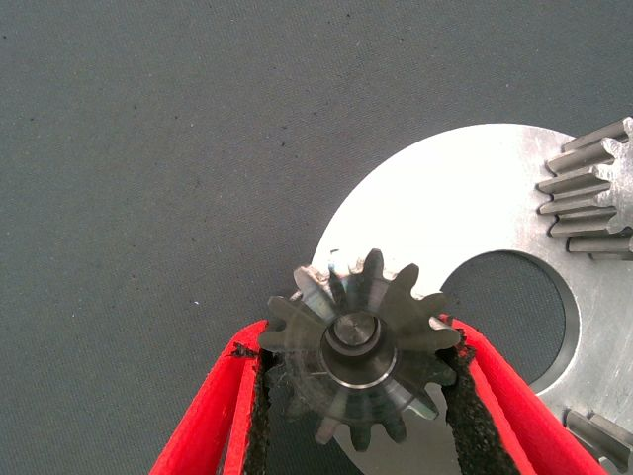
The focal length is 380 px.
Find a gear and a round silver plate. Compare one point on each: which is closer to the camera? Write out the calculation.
Gear: pixel (359, 341), depth: about 8.4 cm
Round silver plate: pixel (453, 198), depth: about 12.6 cm
Comparison: 8.4 < 12.6
Answer: gear
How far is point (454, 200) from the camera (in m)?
0.126
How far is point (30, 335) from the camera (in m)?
0.131
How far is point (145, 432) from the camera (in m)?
0.131
